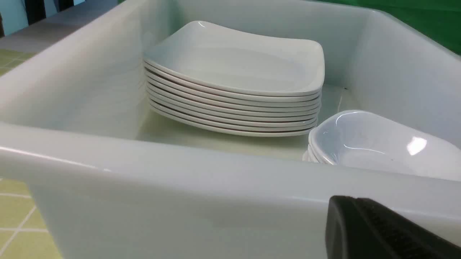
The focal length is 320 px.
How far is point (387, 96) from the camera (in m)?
0.479
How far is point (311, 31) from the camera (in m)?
0.593
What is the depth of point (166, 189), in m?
0.144
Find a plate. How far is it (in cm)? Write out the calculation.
Location: (231, 60)
Edge pixels: (156, 45), (324, 75)
Apparent size = sqrt((324 - 156)^2 + (75 - 45)^2) = 171 px
Actual size: about 22.9 cm
Depth = focal length * actual size / apparent size = 320 * 22.9 / 171 = 42.9 cm
